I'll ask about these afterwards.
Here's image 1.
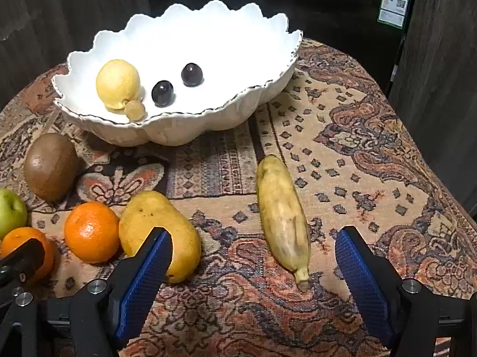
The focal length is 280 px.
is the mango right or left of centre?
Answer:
left
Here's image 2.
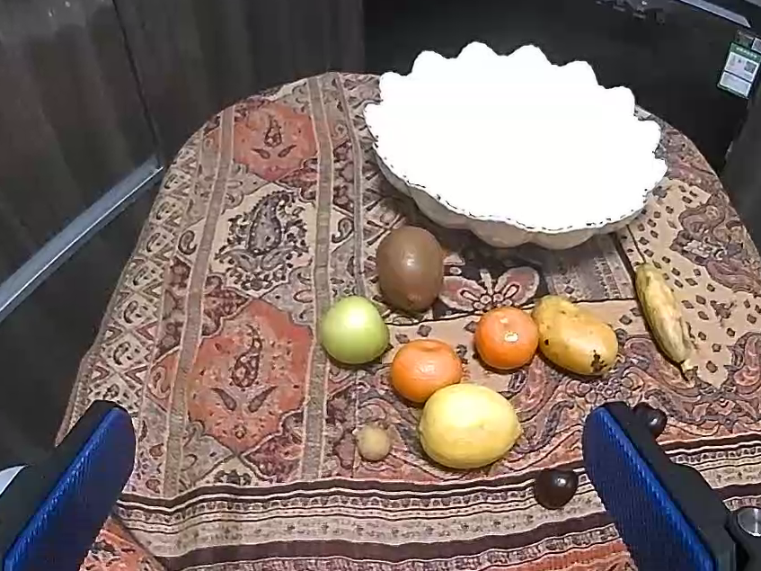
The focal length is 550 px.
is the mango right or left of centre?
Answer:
right
